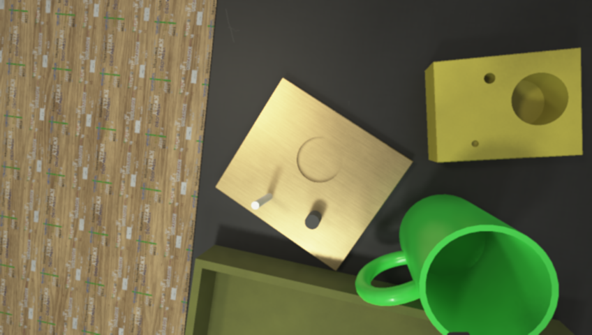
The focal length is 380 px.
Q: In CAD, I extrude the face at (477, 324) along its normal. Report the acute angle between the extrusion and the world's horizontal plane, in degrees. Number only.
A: 0
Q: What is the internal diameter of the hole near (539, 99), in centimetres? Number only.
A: 3.4
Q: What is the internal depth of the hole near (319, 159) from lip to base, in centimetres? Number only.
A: 0.3
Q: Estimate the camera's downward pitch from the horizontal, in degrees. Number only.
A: 79
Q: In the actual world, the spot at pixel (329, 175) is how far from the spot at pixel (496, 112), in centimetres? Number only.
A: 12.5
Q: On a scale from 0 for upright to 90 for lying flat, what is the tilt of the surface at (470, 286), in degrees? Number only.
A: 0
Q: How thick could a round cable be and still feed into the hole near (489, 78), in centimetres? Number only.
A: 0.7
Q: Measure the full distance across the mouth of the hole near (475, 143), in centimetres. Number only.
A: 0.5
